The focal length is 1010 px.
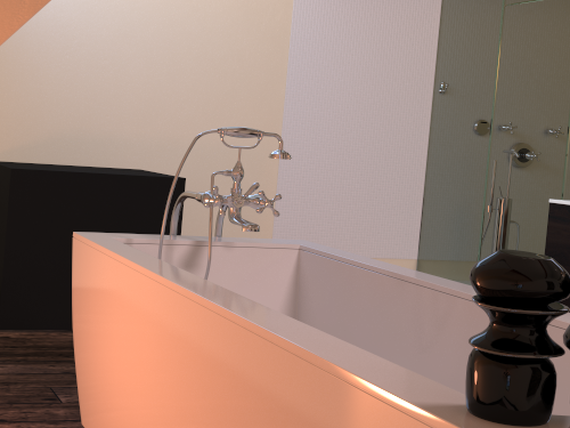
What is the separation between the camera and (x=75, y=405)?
3.55 m

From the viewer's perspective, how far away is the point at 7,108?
5.66 m

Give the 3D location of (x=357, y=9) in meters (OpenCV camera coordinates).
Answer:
(0.46, -1.32, 6.54)

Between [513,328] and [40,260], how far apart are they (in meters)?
3.75

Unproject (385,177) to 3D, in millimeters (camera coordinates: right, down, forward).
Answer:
(656, -242, 6737)

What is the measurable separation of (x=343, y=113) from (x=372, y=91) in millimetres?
248

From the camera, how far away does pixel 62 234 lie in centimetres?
476

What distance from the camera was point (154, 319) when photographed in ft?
7.61

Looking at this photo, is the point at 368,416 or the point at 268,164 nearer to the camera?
the point at 368,416

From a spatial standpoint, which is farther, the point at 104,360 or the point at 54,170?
the point at 54,170

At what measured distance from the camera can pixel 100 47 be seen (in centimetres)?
586

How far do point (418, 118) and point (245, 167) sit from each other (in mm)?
1271

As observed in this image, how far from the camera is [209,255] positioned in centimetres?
293

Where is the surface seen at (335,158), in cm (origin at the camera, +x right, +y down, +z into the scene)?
(32, -36, 657)

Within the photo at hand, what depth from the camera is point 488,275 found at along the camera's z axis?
4.15ft

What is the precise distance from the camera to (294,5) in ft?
20.8

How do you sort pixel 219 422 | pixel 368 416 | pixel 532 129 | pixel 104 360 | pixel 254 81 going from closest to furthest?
1. pixel 368 416
2. pixel 219 422
3. pixel 104 360
4. pixel 532 129
5. pixel 254 81

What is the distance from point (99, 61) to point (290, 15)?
4.17 ft

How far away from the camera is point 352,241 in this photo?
6686 mm

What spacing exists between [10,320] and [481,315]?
292 cm

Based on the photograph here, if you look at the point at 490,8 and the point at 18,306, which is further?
the point at 490,8

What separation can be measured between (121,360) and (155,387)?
290 millimetres

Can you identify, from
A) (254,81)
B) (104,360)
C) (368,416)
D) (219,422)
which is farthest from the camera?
(254,81)
